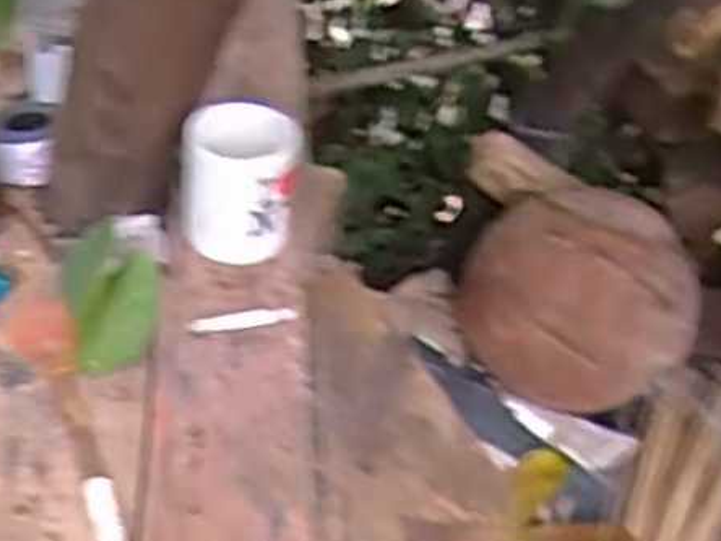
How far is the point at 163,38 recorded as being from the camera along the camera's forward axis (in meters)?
0.703

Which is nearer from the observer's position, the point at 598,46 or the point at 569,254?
the point at 569,254

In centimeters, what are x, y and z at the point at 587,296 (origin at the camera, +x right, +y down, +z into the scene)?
(20.5, 2.5, 100.2)

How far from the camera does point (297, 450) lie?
68.7 centimetres

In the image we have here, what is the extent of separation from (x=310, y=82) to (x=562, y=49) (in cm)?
28.7

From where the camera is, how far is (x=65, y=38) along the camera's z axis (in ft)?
3.141

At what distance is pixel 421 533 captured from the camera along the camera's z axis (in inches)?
26.59

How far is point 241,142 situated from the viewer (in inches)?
31.85

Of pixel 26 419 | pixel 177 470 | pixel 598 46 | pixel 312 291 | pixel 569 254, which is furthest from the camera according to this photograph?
pixel 598 46

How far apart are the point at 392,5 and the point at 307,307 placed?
0.930 m

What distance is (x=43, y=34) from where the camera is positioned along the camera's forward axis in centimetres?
95.3

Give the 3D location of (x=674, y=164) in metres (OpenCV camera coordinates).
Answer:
(0.342, -0.114, 1.222)

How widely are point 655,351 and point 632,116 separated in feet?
1.000

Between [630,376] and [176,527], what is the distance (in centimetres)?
55.4

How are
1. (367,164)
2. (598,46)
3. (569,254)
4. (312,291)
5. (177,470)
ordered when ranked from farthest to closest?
(367,164) > (598,46) > (569,254) > (312,291) > (177,470)

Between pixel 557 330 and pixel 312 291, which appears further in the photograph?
pixel 557 330

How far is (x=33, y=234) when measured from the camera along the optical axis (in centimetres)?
89.3

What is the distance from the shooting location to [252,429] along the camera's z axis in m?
0.696

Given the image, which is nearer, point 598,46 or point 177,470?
point 177,470

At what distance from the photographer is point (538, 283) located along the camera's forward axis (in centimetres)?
102.2

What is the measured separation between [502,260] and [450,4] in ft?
2.084

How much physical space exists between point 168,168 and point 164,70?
0.400 ft

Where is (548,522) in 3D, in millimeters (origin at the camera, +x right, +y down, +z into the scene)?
(181, 244, 1047)
